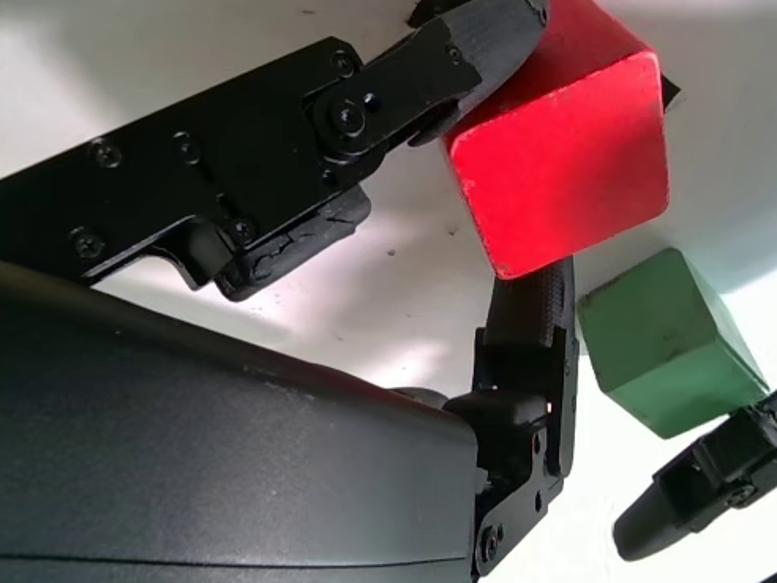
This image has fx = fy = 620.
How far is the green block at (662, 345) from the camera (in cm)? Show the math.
Actual size ≈ 6.3 cm
Endpoints: (624, 273), (703, 422)
Size in the image = √((703 − 624)² + (422 − 273)²) = 169 px
Depth = focal length × actual size / size in the image = 620 × 6.3 / 169 = 23.1 cm
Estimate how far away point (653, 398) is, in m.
0.224
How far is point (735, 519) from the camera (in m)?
0.366
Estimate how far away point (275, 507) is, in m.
0.067
